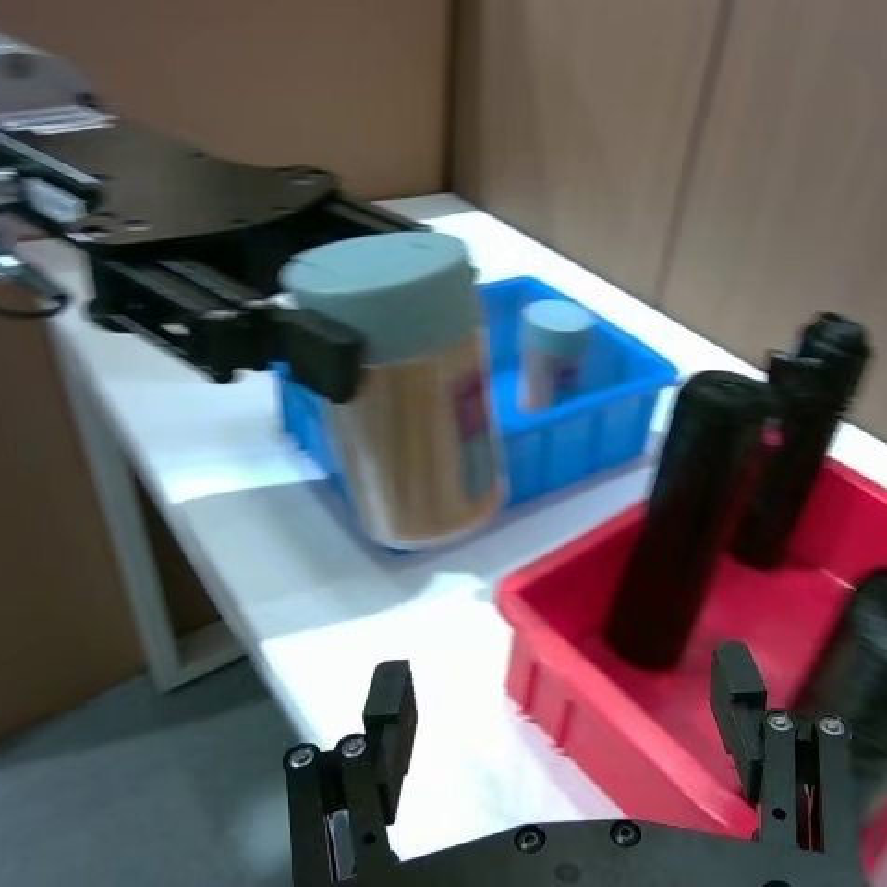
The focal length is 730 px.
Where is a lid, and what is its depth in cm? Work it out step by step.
Location: (403, 287)
Endpoints: (316, 312), (473, 280)
Span in the image = √((473 − 316)² + (312 − 280)²) = 160 px
Actual span ≈ 4.0 cm
Depth = focal length × actual span / span in the image = 730 × 4.0 / 160 = 18.2 cm
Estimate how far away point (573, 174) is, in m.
0.787
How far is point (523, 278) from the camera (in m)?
0.601
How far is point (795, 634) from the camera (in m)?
0.417
